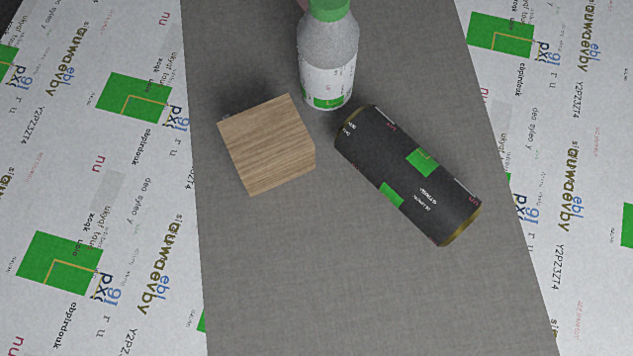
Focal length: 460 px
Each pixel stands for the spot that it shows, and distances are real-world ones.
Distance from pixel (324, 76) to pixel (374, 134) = 0.064 meters
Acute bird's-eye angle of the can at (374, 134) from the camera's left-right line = 46°
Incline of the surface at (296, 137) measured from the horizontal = 0°
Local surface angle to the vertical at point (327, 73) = 0°
